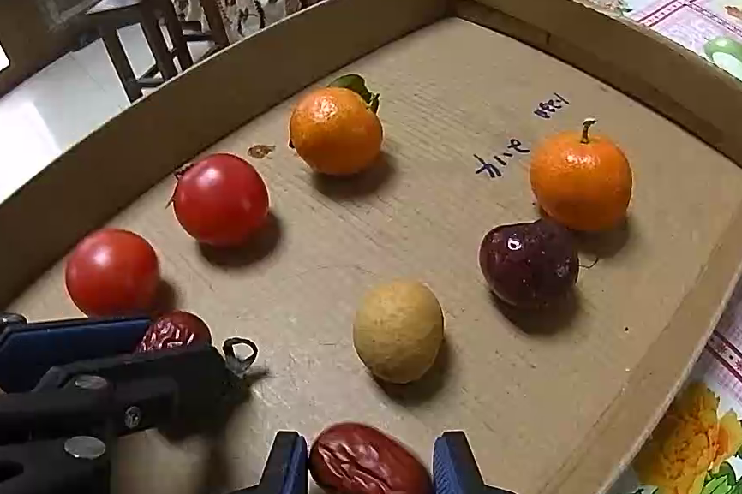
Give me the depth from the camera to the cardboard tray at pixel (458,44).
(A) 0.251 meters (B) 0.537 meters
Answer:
A
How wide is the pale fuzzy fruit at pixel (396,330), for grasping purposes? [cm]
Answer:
2.4 centimeters
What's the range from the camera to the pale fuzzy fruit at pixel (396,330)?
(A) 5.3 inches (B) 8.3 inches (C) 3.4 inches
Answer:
A
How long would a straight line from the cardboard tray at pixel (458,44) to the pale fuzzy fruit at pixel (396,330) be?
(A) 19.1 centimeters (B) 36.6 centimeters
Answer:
A
